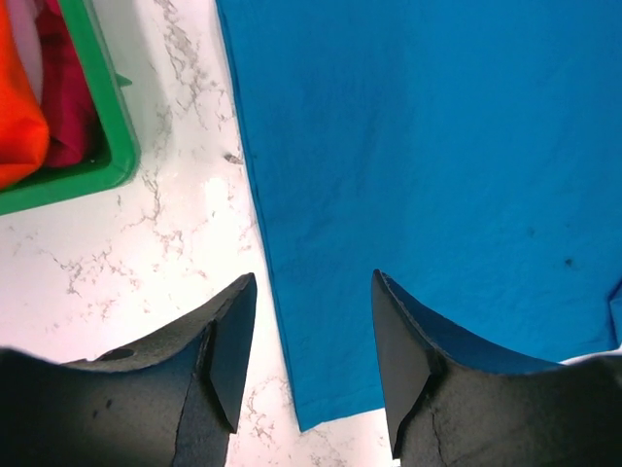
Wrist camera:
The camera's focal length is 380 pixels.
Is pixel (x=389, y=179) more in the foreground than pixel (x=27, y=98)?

Nope.

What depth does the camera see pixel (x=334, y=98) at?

10.7 inches.

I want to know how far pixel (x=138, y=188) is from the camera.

10.6 inches.

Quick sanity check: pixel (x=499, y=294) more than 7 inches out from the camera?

Yep.

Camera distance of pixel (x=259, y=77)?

10.4 inches.

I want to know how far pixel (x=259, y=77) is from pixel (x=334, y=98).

2.2 inches.

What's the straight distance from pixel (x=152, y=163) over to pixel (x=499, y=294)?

11.5 inches.

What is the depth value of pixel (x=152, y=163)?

10.5 inches.

